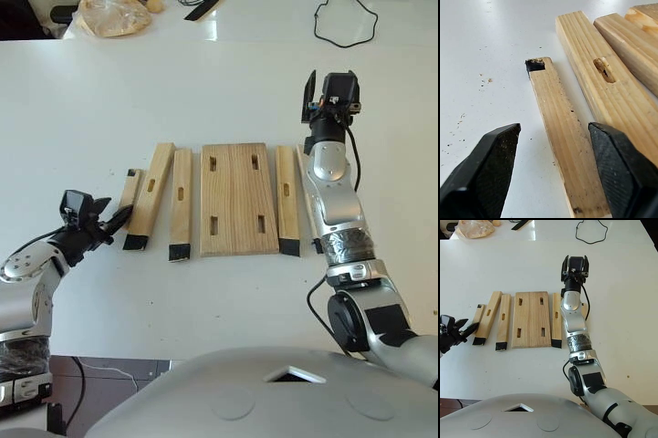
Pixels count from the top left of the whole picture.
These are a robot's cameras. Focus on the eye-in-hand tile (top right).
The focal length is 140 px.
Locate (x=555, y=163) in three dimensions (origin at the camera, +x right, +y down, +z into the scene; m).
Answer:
(0.005, 0.040, 0.099)

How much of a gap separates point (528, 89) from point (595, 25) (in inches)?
5.04

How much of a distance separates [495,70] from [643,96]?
141mm

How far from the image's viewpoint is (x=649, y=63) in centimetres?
13.0

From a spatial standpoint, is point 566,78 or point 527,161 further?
point 566,78

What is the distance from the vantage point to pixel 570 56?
15.4 cm

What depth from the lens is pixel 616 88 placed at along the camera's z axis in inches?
4.53

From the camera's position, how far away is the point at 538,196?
8.6cm

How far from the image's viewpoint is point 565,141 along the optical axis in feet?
0.319

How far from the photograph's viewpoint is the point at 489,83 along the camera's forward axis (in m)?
0.141

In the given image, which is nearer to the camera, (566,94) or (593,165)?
(593,165)

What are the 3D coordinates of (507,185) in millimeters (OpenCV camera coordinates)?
(-23, 42, 74)

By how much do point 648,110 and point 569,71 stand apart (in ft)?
0.277

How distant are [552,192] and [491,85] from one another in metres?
0.110

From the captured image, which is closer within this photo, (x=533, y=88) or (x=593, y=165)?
(x=593, y=165)

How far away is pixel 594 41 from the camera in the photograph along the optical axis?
0.153 m

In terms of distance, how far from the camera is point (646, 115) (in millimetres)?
100
